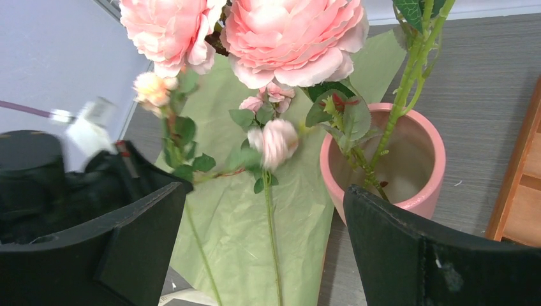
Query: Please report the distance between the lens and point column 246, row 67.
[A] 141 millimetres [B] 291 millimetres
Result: A
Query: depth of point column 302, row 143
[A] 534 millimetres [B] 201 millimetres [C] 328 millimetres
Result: A
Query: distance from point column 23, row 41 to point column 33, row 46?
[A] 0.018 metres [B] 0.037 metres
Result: A
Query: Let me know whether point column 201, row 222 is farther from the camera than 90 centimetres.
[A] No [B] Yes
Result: A
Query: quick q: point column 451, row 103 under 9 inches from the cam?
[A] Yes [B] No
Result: B
